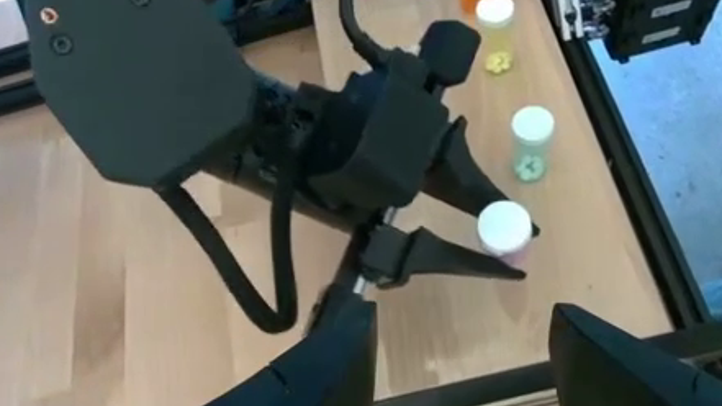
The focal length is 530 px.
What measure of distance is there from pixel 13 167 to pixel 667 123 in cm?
134.6

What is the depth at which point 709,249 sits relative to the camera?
3.698 feet

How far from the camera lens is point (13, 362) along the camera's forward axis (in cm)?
47.7

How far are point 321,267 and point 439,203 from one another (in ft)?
0.387

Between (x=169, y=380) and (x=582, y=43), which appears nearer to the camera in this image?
(x=169, y=380)

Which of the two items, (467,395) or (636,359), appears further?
(467,395)

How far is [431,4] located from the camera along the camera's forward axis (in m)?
0.481

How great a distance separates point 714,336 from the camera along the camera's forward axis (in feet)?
0.619

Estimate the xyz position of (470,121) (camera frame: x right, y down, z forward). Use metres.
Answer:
(0.088, -0.064, 0.417)

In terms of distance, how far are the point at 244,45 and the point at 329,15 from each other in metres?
0.118

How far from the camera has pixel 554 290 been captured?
0.344 m

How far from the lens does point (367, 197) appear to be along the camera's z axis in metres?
0.223

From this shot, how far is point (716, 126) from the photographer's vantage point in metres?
1.253

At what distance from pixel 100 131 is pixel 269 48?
0.413 metres

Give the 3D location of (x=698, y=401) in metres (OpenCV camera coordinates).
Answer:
(0.042, 0.025, 0.060)

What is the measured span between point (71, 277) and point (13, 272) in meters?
0.062

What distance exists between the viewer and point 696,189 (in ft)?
3.924

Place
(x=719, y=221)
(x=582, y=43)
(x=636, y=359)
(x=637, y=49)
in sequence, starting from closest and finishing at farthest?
(x=636, y=359) → (x=582, y=43) → (x=637, y=49) → (x=719, y=221)

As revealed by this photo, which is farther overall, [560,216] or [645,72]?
[645,72]

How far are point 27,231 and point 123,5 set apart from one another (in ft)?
1.449

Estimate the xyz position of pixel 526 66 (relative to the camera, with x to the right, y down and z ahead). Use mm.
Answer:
(135, -111, 427)

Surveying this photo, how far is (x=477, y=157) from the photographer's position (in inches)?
15.85

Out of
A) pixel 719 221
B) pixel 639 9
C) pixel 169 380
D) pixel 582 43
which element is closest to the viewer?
pixel 169 380
